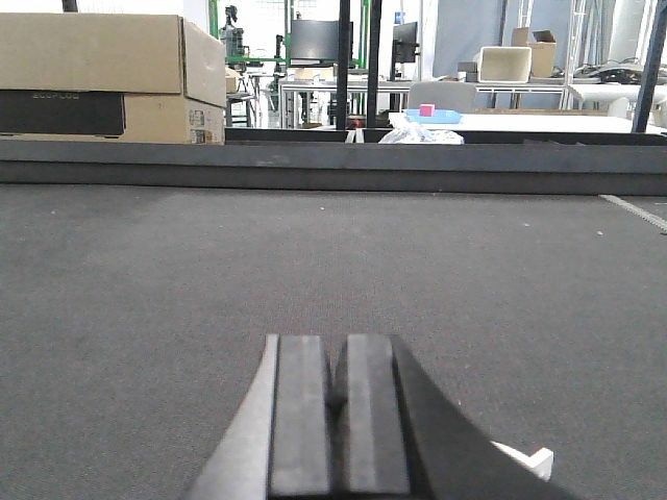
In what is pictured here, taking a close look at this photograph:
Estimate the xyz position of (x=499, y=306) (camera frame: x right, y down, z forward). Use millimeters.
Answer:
(163, 72, 505)

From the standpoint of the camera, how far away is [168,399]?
36.7cm

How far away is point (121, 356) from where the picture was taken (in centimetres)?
41.8

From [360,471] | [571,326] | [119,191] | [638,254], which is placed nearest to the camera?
[360,471]

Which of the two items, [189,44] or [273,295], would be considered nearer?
[273,295]

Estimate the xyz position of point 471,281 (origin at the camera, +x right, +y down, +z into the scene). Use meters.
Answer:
(0.150, 0.052, 0.558)

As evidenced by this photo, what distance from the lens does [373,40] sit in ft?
5.87

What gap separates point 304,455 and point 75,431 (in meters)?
0.32

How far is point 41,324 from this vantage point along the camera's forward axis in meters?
0.47

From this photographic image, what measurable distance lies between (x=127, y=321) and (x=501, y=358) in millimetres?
328

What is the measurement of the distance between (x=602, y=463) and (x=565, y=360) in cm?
11.2

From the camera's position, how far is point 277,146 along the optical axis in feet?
2.97

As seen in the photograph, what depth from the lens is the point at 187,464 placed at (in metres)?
0.31

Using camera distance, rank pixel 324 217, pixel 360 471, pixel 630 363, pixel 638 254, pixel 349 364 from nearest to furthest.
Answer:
pixel 360 471
pixel 349 364
pixel 630 363
pixel 638 254
pixel 324 217

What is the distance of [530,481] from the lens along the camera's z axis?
0.07m

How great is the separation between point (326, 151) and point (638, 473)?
676 mm

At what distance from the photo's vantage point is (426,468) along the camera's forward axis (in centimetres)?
7.1

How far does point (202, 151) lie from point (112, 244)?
289mm

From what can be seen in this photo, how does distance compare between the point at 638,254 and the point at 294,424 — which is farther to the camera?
the point at 638,254

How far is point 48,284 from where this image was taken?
0.54 meters

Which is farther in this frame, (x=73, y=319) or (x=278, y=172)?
(x=278, y=172)

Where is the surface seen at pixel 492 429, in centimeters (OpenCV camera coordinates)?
(10.5, 12.9, 34.2)
